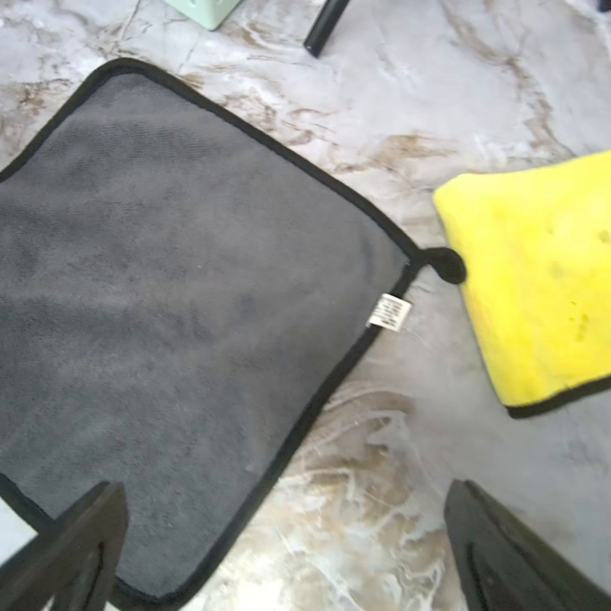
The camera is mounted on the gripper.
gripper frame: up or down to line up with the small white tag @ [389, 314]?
It's down in the gripper's frame.
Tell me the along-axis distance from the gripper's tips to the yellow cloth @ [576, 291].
About 0.151 m, forward only.
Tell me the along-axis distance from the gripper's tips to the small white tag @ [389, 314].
About 0.152 m, forward only.
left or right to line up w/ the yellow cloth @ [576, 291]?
My answer: right.
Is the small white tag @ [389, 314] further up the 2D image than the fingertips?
Yes.
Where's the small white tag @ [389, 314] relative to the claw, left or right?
I'm going with right.
